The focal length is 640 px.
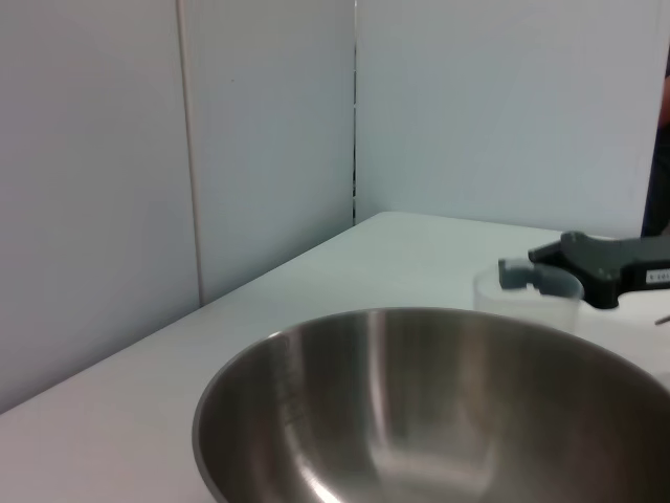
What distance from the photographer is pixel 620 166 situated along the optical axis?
791mm

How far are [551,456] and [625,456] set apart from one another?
4.2 cm

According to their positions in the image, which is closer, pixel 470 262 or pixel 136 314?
pixel 136 314

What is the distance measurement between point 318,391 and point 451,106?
600 mm

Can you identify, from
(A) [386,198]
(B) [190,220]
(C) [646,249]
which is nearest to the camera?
(C) [646,249]

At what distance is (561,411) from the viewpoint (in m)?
0.340

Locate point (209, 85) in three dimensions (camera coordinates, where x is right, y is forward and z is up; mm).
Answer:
(-110, 601, 158)

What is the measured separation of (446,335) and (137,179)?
0.991 feet

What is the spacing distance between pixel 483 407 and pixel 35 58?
36.7 cm

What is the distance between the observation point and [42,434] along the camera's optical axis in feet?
1.393

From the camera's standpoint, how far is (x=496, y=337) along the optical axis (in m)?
0.362

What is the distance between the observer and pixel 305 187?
80.8 cm

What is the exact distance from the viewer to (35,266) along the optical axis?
1.510 ft

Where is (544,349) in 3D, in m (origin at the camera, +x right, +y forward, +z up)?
(0.118, 0.348, -0.052)

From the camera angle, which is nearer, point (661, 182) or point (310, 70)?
point (310, 70)

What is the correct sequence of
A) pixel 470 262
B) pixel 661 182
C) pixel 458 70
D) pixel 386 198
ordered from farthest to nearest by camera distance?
pixel 661 182
pixel 386 198
pixel 458 70
pixel 470 262

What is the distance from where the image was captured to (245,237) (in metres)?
0.693

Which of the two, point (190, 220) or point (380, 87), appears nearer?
point (190, 220)

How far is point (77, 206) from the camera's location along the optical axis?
48.5cm

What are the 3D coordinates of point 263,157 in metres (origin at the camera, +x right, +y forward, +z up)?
(-0.071, 0.705, 0.107)

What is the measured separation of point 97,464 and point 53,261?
0.159 metres

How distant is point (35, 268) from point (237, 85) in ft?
0.923

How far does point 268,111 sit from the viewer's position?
0.703 m
